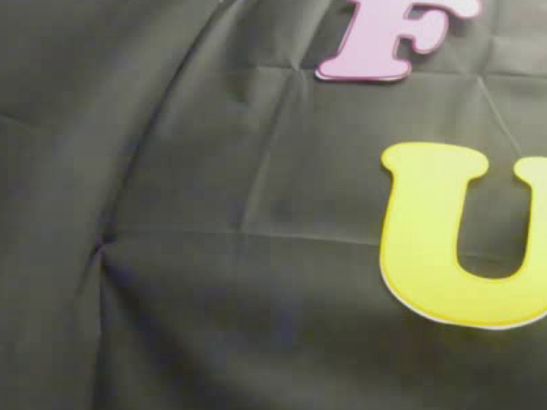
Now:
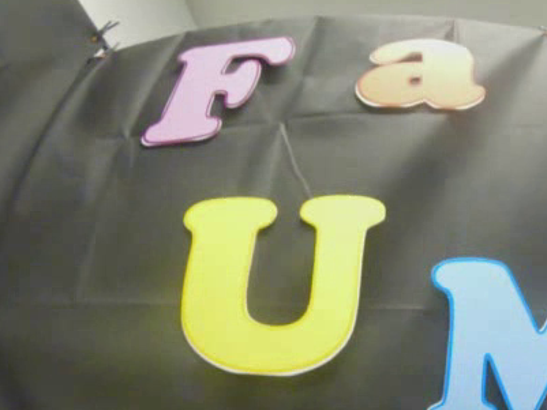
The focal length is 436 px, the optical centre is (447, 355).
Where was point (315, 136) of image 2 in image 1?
[516, 96]
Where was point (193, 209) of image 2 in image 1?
[391, 149]
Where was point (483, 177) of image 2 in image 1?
out of view
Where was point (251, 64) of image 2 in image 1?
[436, 14]
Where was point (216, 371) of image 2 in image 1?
[416, 319]
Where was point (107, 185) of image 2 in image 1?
[276, 115]
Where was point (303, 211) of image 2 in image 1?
[517, 168]
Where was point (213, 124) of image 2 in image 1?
[402, 67]
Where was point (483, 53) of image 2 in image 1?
out of view
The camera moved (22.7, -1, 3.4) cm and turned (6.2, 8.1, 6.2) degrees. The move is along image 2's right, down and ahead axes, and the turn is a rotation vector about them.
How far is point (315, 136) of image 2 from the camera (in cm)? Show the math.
Match in image 1: (516, 96)
Lens distortion: too large to triangulate
Depth ≈ 71.8 cm
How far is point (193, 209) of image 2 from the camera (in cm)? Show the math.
Match in image 1: (391, 149)
Lens distortion: too large to triangulate
Depth ≈ 66.5 cm
